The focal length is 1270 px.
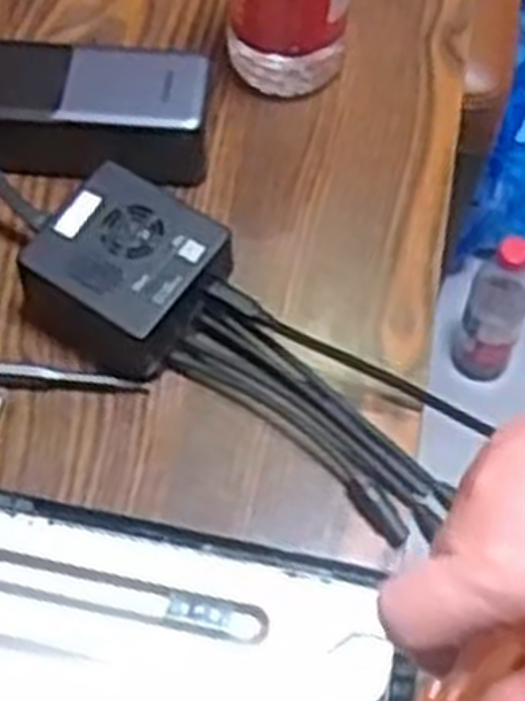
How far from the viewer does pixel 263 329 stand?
606 millimetres

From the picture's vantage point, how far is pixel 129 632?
0.537 meters

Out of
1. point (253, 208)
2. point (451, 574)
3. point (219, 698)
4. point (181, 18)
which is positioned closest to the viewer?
point (451, 574)

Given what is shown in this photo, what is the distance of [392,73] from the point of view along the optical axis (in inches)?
27.39

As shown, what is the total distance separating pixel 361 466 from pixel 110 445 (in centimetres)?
11.4

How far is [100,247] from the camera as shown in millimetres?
590

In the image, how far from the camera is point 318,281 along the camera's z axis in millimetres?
641

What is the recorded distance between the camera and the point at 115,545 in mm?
558

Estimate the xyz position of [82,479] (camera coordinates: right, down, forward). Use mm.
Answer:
(-82, 58, 585)

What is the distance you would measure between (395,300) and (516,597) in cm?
27.9

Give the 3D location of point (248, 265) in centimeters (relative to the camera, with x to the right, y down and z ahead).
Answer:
(-0.7, -4.3, 64.2)

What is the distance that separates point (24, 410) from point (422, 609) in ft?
0.898

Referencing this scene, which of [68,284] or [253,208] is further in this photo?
[253,208]

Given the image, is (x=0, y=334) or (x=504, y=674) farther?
(x=0, y=334)

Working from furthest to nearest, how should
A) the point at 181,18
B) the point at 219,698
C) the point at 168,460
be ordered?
the point at 181,18
the point at 168,460
the point at 219,698

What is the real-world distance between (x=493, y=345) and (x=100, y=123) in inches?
31.62

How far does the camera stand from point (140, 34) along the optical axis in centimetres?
73.2

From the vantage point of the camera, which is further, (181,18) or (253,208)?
(181,18)

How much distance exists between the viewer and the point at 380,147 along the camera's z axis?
67.6 centimetres

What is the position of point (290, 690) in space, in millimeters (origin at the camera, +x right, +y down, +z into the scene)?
(10, 134, 534)

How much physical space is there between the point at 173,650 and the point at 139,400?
12.1 cm

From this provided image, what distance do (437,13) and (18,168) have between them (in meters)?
0.255

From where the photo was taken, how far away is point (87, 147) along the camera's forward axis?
2.108 ft
